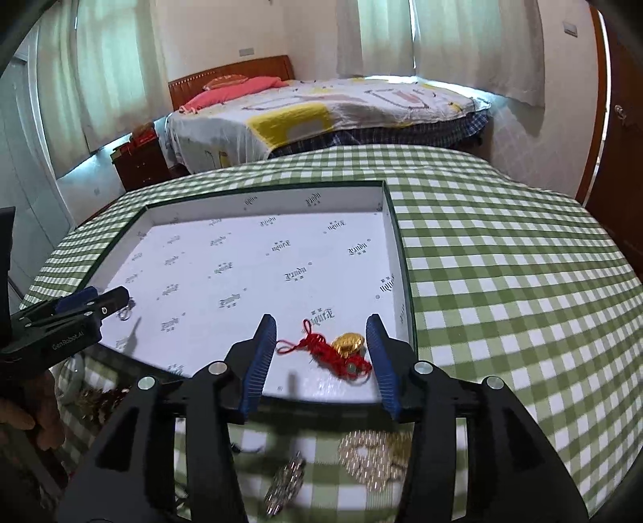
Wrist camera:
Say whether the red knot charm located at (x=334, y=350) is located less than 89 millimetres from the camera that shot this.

No

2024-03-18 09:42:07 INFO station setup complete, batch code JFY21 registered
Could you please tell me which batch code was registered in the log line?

The registered batch code was JFY21.

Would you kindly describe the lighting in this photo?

The room is softly lit, with daylight coming through the pale curtains.

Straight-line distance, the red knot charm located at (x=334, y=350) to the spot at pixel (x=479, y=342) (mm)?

102 millimetres

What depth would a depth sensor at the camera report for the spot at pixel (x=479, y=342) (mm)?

140 millimetres

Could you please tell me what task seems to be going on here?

Handling small ornaments around a tray

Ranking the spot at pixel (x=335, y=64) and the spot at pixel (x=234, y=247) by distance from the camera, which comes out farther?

The spot at pixel (x=335, y=64)

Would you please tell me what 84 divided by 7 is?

It is 12

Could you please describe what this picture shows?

A two-jawed gripper reaches over a white, dark-rimmed tray holding a red knotted ornament with a gold-coloured piece, on a green checked tablecloth in a bedroom.

